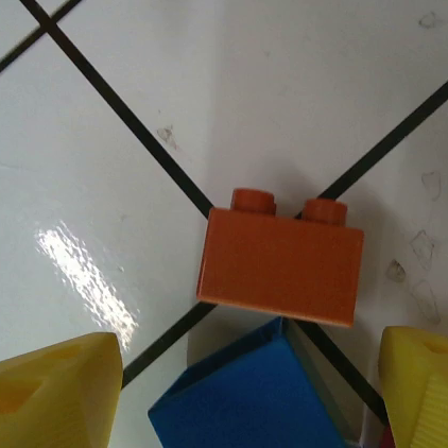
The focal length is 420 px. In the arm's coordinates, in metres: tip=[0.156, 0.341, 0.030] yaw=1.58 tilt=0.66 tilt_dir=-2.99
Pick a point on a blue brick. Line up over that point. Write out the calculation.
Blue brick: at (239, 396)
Where the gripper would land: (247, 352)
Offset right in the image ≈ 0.000 m
Offset up in the image ≈ -0.006 m
Image right, in the arm's axes = (cos(yaw), sin(yaw)) = (cos(1.58), sin(1.58)) = (-0.009, 1.000)
Image up, in the arm's axes = (-sin(yaw), cos(yaw)) = (-1.000, -0.009)
Move = offset right · image right + offset up · image up = 0.000 · (-0.009, 1.000) + (-0.006) · (-1.000, -0.009) = (0.006, 0.000) m
Goal = tip + move = (0.156, 0.341) + (0.006, 0.000) = (0.162, 0.341) m
Distance to move = √(0.006² + 0.000²) = 0.006 m
Lined up before moving (within 0.02 m)? 0.006 < 0.02, so yes
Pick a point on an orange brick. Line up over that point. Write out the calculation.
Orange brick: at (282, 262)
Where the gripper would land: (247, 352)
Offset right in the image ≈ 0.009 m
Offset up in the image ≈ 0.020 m
Image right, in the arm's axes = (cos(yaw), sin(yaw)) = (cos(1.58), sin(1.58)) = (-0.009, 1.000)
Image up, in the arm's axes = (-sin(yaw), cos(yaw)) = (-1.000, -0.009)
Move = offset right · image right + offset up · image up = 0.009 · (-0.009, 1.000) + 0.020 · (-1.000, -0.009) = (-0.020, 0.009) m
Goal = tip + move = (0.156, 0.341) + (-0.020, 0.009) = (0.136, 0.350) m
Distance to move = √((-0.020)² + 0.009²) = 0.022 m
Lined up before moving (within 0.02 m)? 0.022 ≥ 0.02, so no
